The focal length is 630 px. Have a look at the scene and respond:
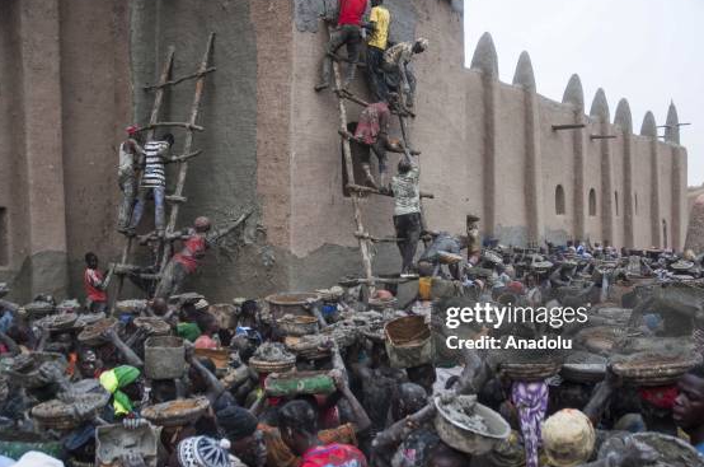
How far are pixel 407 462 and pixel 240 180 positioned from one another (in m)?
7.20

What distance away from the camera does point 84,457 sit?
3.45m

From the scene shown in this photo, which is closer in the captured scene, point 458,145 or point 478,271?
point 478,271

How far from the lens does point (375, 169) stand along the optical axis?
1113 cm

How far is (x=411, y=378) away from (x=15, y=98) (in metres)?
8.83

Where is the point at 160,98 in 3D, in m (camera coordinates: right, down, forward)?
(-3.19, -2.24, 10.64)

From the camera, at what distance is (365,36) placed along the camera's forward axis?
10.3 meters

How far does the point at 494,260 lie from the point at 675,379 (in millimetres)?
7539

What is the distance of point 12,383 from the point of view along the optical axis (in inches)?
169

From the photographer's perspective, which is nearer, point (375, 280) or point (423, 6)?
point (375, 280)

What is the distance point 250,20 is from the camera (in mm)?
9874

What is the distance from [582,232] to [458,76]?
11.6 m

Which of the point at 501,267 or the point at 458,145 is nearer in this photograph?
the point at 501,267

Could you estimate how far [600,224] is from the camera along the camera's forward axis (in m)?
24.3

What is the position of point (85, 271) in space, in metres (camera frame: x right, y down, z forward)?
(-4.25, 0.61, 10.19)

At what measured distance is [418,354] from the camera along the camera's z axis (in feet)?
14.3

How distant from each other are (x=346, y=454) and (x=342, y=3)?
25.9ft

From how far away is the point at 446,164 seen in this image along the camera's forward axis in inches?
500

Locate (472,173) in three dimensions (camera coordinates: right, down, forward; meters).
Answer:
(3.31, -1.64, 17.46)

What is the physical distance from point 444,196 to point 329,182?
11.3ft

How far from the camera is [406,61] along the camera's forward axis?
10577 millimetres
